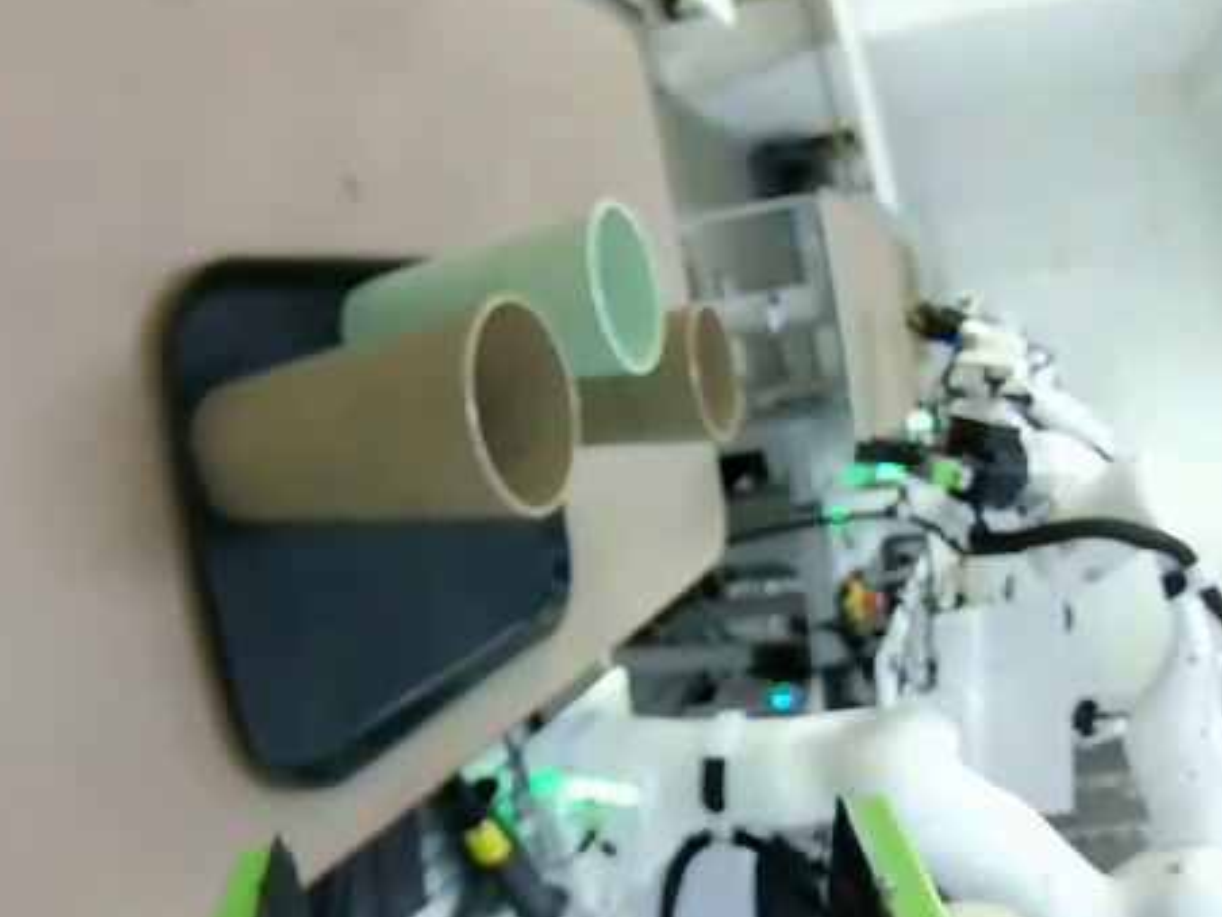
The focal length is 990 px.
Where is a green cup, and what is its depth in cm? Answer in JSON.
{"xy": [579, 271], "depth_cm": 44.9}
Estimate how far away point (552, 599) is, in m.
0.699
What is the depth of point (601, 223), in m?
0.493
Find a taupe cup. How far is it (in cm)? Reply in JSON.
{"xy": [447, 420], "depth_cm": 34.8}
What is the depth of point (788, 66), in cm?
342.3
